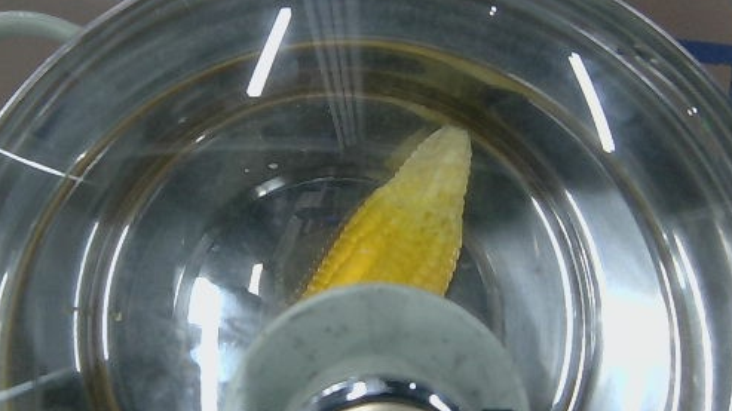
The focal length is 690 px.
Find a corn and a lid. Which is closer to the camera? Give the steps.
Corn: at (401, 238), depth ≈ 22.4 cm
Lid: at (158, 196), depth ≈ 25.0 cm
Depths: 22.4 < 25.0
Closer to the camera: corn
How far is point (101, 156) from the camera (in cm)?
20.8
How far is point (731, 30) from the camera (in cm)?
31.9
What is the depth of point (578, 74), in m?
0.199
